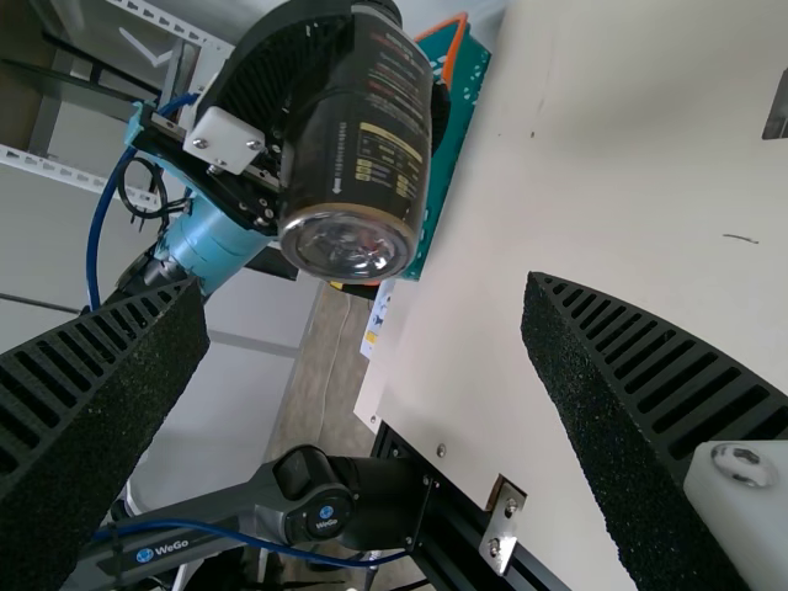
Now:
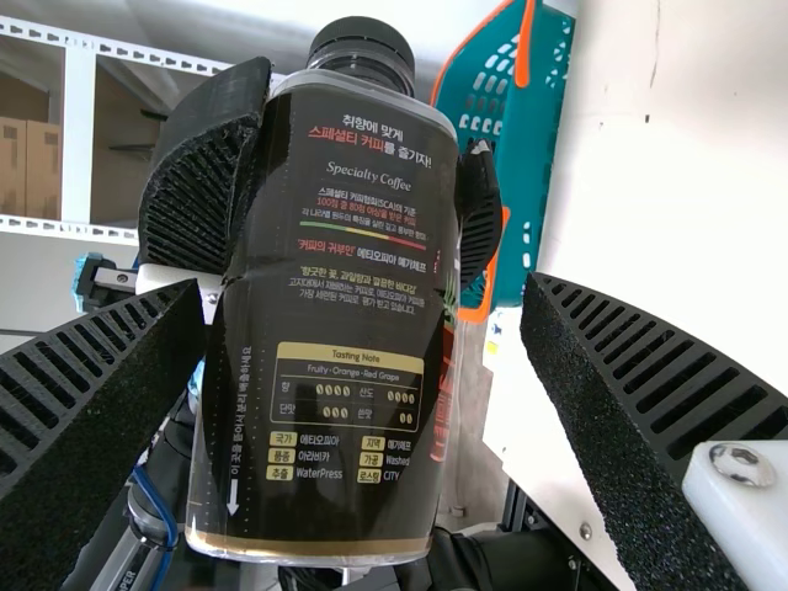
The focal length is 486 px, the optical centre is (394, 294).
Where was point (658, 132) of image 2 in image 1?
[538, 145]
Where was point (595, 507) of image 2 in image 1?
[451, 431]
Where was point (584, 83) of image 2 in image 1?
[490, 102]
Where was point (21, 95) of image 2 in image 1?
out of view
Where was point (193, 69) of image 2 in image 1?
[123, 4]
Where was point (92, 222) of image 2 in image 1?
out of view
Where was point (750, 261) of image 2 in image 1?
[584, 239]
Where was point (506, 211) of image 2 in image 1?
hidden
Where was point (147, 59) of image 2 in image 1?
out of view
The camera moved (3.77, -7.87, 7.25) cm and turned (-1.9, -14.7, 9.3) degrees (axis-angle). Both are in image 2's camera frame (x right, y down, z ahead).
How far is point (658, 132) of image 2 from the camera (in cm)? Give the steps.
Match in image 1: (538, 145)
Lens distortion: small
Corrected for the turn = (538, 145) rotated by (1.9, 14.7, -9.3) degrees = (658, 74)
Disparity in y = 74 - 132 = -58 px
Pixels from centre = 74 - 294 = -220 px
Depth = (focal length * move down - pixels from centre * move ahead) / disparity = (486 * (-7.87) - (-220) * 7.25) / (-58) = (-3824.82 - (-1595)) / (-58) = -2229.82 / (-58) = 38.4 cm
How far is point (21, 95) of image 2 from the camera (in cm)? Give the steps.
Match in image 1: out of view, so can't triangulate
Estimated depth ≈ 141.2 cm
